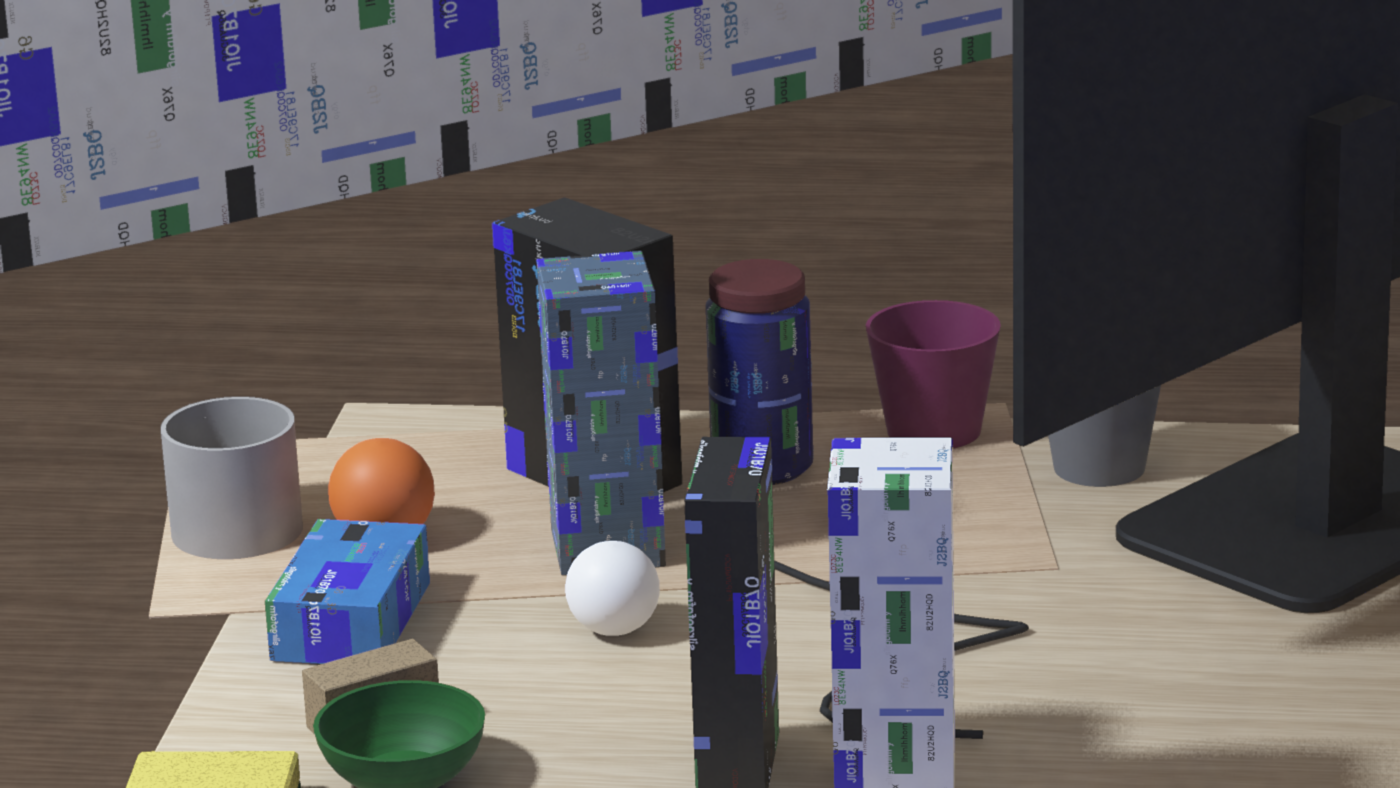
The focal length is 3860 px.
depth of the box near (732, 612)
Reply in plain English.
Along the camera's viewing axis, the box near (732, 612) is 2.08 m out.
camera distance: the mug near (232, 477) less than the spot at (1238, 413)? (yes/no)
Yes.
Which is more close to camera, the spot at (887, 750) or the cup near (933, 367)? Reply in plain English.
Of the spot at (887, 750) and the cup near (933, 367), the lower depth value goes to the spot at (887, 750).
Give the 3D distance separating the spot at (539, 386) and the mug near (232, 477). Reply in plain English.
Measured point to point, the spot at (539, 386) and the mug near (232, 477) are 0.21 m apart.
